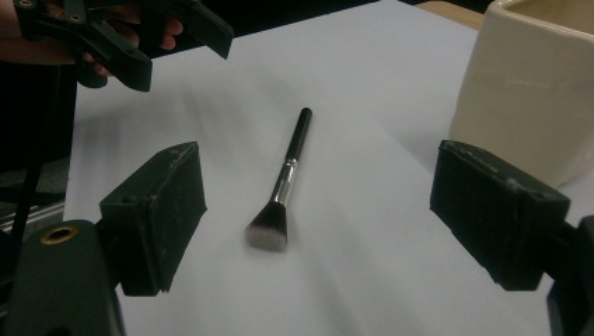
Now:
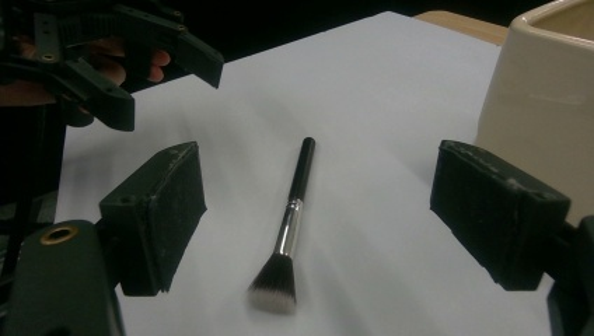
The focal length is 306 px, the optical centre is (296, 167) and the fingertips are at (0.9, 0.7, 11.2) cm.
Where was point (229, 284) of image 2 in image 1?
[229, 228]
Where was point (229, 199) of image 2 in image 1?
[230, 163]
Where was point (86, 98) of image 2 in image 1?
[108, 58]
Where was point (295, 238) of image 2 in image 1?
[289, 192]
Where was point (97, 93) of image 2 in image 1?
[119, 54]
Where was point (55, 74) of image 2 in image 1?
[80, 34]
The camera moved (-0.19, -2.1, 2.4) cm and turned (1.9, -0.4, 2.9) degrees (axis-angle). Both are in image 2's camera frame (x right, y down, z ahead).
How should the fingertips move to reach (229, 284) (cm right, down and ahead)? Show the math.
Match in image 1: (229, 228)
Lens distortion: small
Without the rotation = (229, 228) rotated by (-1.9, 0.4, -2.9) degrees = (234, 242)
Parallax in y = 242 - 284 = -42 px
Pixels from centre = 242 - 167 = 75 px
Depth = (focal length * move down - pixels from centre * move ahead) / parallax = (306 * (-2.1) - 75 * 2.4) / (-42) = (-642.6 - 180) / (-42) = -822.6 / (-42) = 19.6 cm
Right of the camera = (x - centre x) * depth / focal length = (229 - 296) * 19.6 / 306 = -4.3 cm
Down from the camera = (y - centre y) * depth / focal length = (284 - 167) * 19.6 / 306 = 7.5 cm
From the fingertips = (right, down, depth) - fingertips = (-4.3, 7.5, 19.6) - (0.9, 0.7, 11.2) = (-5.2, 6.8, 8.4) cm
Between the fingers? no
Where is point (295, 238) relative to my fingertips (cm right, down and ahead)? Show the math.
Match in image 1: (289, 192)
Lens distortion: small
Without the rotation = (289, 192) rotated by (-1.9, 0.4, -2.9) degrees = (293, 203)
Parallax in y = 203 - 238 = -35 px
Pixels from centre = 203 - 167 = 36 px
Depth = (focal length * move down - pixels from centre * move ahead) / parallax = (306 * (-2.1) - 36 * 2.4) / (-35) = (-642.6 - 86.4) / (-35) = -729 / (-35) = 20.8 cm
Right of the camera = (x - centre x) * depth / focal length = (295 - 296) * 20.8 / 306 = -0.1 cm
Down from the camera = (y - centre y) * depth / focal length = (238 - 167) * 20.8 / 306 = 4.8 cm
From the fingertips = (right, down, depth) - fingertips = (-0.1, 4.8, 20.8) - (0.9, 0.7, 11.2) = (-1.0, 4.1, 9.6) cm
Between the fingers? no
